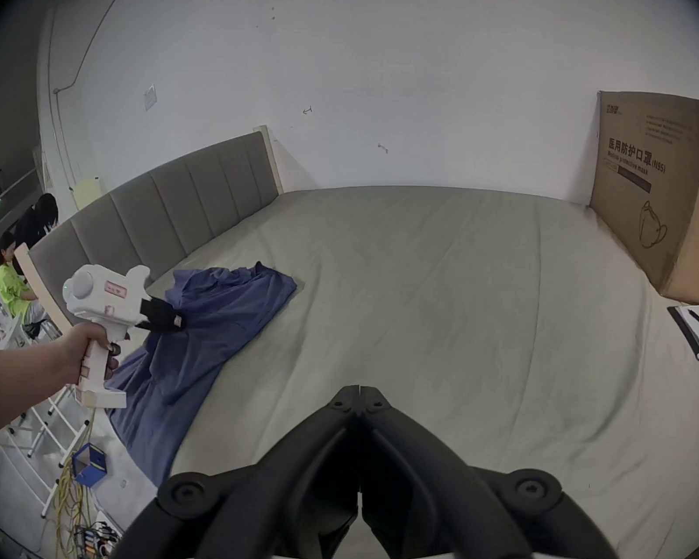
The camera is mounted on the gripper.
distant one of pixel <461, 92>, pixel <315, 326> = pixel <461, 92>
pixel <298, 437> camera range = 0.070 meters
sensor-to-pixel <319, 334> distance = 0.398 meters
